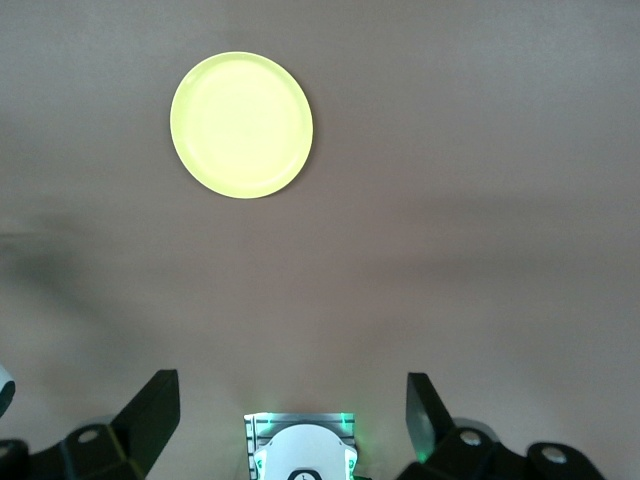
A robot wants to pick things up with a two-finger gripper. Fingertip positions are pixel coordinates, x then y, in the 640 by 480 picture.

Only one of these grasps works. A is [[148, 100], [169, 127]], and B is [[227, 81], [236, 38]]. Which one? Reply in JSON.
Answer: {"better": "B", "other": "finger_hits_object"}

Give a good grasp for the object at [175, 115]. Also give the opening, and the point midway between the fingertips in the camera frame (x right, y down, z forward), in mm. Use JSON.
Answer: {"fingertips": [[220, 46], [227, 76]], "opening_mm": 36, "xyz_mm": [-124, -228, 486]}

